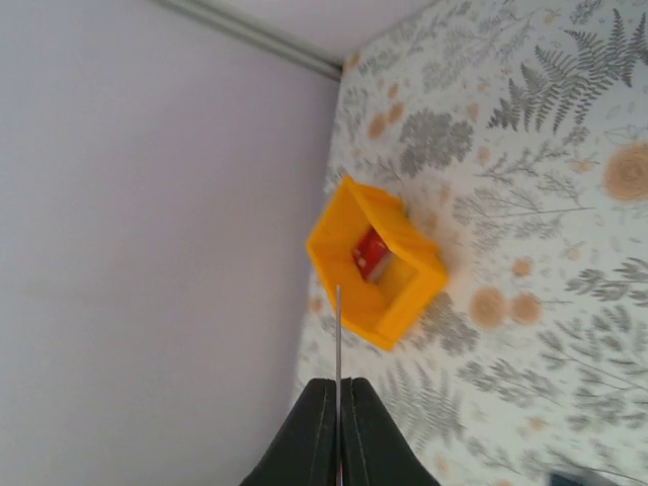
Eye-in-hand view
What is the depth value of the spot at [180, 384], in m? 0.653m from the camera.
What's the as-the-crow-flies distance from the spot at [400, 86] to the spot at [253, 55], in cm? ~25.8cm
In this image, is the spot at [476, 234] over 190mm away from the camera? Yes.
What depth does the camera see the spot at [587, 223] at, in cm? Its depth is about 35.5cm.
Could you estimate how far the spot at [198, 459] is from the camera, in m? The camera is 0.669m from the spot at [198, 459].
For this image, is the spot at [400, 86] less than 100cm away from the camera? Yes.
